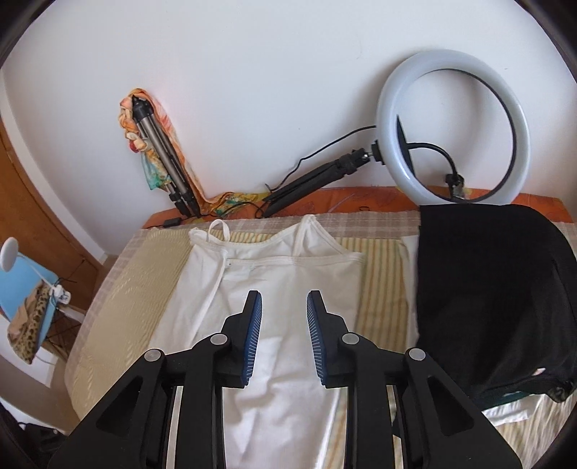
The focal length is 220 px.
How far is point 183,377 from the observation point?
0.06m

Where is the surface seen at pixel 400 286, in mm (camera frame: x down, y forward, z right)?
(56, 231, 137)

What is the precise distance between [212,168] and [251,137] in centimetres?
13.1

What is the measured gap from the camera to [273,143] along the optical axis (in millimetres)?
367

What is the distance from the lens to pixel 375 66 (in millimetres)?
215

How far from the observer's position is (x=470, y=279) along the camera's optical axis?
130 millimetres

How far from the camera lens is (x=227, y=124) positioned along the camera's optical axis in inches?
14.02

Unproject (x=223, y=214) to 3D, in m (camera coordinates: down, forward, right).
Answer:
(-0.052, 0.453, -0.127)

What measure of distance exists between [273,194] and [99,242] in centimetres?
161.6

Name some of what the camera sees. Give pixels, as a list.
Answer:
- ring light (458,126)

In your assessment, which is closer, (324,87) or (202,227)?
(324,87)

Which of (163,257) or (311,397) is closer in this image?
(311,397)

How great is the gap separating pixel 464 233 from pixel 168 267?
0.48 metres

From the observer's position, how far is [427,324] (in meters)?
0.14

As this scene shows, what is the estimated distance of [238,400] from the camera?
0.624 feet

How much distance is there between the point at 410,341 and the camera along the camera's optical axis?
0.17 metres

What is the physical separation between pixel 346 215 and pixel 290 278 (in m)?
0.14

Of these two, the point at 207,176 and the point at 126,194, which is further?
the point at 126,194
